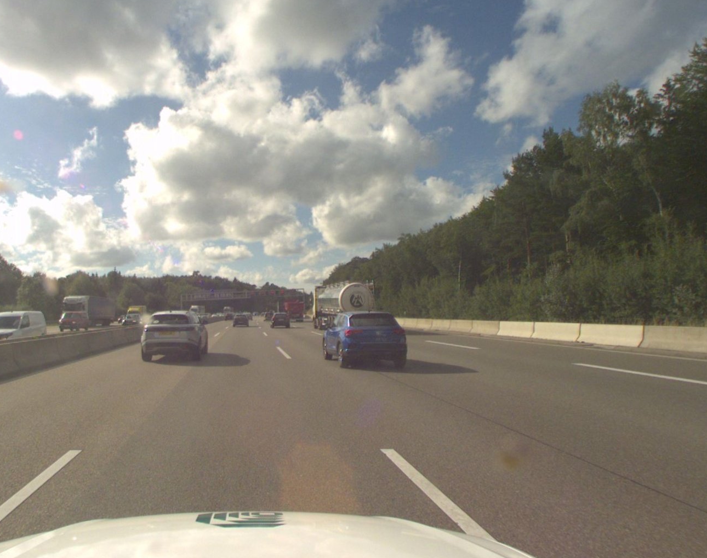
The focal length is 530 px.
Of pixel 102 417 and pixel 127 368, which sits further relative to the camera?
pixel 127 368

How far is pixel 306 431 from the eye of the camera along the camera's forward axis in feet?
22.1

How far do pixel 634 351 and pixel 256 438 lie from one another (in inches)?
689

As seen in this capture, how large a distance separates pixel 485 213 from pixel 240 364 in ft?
247

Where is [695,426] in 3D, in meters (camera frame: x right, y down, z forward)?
(4.18, 1.89, 7.86)

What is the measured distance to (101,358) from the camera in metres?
17.2

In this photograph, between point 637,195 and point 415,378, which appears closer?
point 415,378

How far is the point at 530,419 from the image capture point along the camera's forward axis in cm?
800

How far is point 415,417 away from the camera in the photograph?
790 centimetres

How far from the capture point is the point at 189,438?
6.09 meters

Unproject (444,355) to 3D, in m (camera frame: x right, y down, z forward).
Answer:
(2.83, 2.59, 19.07)

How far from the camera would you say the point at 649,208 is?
56.8m

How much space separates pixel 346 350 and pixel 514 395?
460cm

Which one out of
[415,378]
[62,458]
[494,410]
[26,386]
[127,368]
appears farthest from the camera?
[127,368]

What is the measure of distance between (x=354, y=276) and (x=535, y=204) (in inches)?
1442

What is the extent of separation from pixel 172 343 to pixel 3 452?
30.9ft

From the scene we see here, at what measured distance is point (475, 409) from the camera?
8610mm

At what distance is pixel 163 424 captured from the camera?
22.3 ft

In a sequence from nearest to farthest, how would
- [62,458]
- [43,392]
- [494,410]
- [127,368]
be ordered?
1. [62,458]
2. [494,410]
3. [43,392]
4. [127,368]

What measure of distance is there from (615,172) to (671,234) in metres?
8.72

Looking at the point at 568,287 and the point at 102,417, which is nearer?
the point at 102,417

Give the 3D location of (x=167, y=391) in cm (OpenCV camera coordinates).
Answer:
(-368, 218, 986)

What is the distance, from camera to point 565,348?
22.0m
